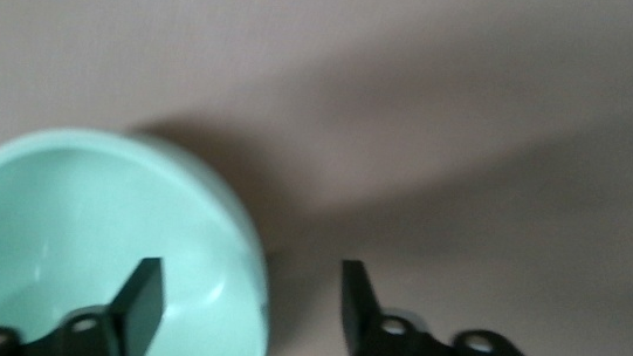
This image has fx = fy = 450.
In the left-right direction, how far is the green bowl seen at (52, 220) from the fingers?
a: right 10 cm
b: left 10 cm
b
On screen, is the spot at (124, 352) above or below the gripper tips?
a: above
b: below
b
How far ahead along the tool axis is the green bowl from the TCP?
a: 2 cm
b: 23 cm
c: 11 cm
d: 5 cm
d
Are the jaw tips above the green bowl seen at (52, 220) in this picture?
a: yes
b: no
b
